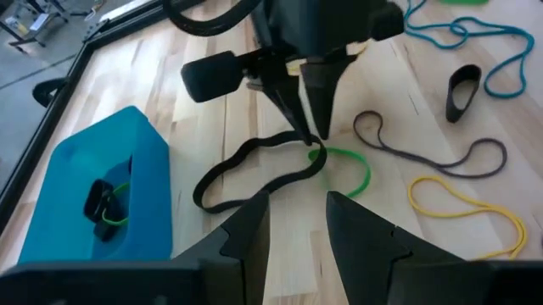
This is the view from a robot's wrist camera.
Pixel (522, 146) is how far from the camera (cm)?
Around 21.6 centimeters
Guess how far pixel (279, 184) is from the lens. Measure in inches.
Around 10.6 inches
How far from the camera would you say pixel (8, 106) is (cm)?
Around 287.6 centimeters
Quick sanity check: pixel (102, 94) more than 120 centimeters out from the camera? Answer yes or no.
No
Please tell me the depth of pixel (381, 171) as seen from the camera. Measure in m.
Around 0.247 meters
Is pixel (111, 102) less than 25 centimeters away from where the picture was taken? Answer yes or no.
No
